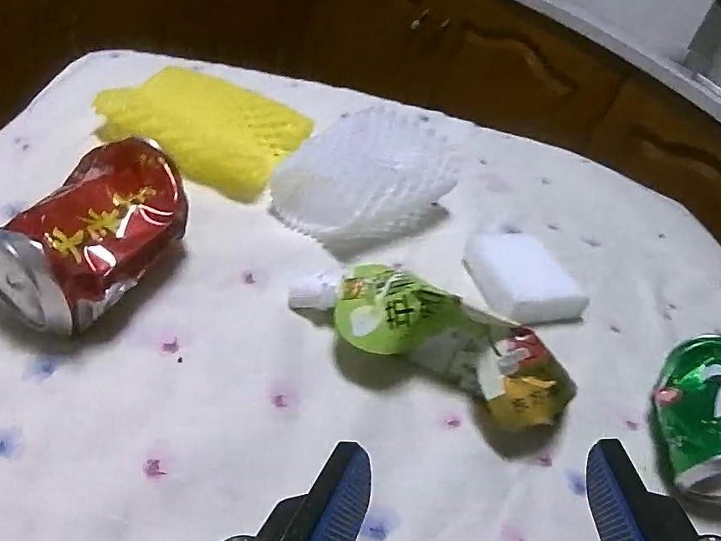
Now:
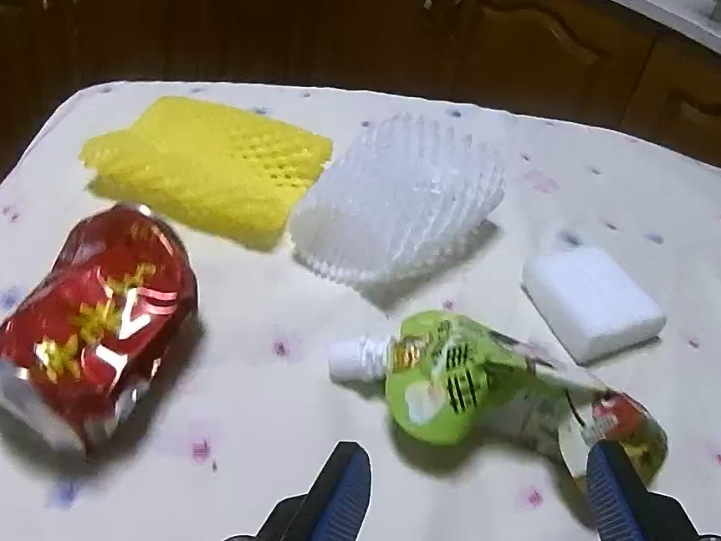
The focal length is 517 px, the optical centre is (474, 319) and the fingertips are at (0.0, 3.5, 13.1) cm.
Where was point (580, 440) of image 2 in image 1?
[496, 368]
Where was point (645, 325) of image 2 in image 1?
[567, 301]
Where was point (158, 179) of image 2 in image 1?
[160, 130]
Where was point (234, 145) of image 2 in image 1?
[229, 113]
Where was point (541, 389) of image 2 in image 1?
[467, 326]
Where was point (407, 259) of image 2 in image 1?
[365, 220]
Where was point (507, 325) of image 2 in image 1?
[445, 286]
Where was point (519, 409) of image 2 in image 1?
[447, 347]
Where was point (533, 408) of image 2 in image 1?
[459, 348]
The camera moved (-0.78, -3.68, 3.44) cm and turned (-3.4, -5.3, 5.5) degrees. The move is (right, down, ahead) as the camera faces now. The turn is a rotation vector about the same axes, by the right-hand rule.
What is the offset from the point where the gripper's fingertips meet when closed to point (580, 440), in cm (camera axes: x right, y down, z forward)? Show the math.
In image 1: (496, 368)
Lens distortion: small
Corrected for the turn = (496, 368) rotated by (3.4, 5.3, -5.5) degrees = (547, 333)
Parallax in y = 333 - 440 = -107 px
Pixels from centre = 333 - 319 = 14 px
Depth = (focal length · move down - pixels from centre · move ahead) / parallax = (517 · (-3.68) - 14 · 3.44) / (-107) = (-1902.56 - 48.16) / (-107) = -1950.72 / (-107) = 18.2 cm
Right of the camera ≈ 3.9 cm
Down from the camera ≈ 4.4 cm
From the fingertips = (right, down, depth) - fingertips = (3.9, 4.4, 18.2) - (0.0, 3.5, 13.1) = (3.9, 0.9, 5.1) cm
Between the fingers? no
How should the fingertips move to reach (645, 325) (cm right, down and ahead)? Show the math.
In image 1: (567, 301)
Lens distortion: small
Corrected for the turn = (567, 301) rotated by (3.4, 5.3, -5.5) degrees = (614, 258)
Parallax in y = 258 - 325 = -67 px
Pixels from centre = 258 - 319 = -61 px
Depth = (focal length · move down - pixels from centre · move ahead) / parallax = (517 · (-3.68) - (-61) · 3.44) / (-67) = (-1902.56 - (-209.84)) / (-67) = -1692.72 / (-67) = 25.3 cm
Right of the camera ≈ 8.7 cm
Down from the camera ≈ 0.3 cm
From the fingertips = (right, down, depth) - fingertips = (8.7, 0.3, 25.3) - (0.0, 3.5, 13.1) = (8.7, -3.2, 12.2) cm
Between the fingers? no
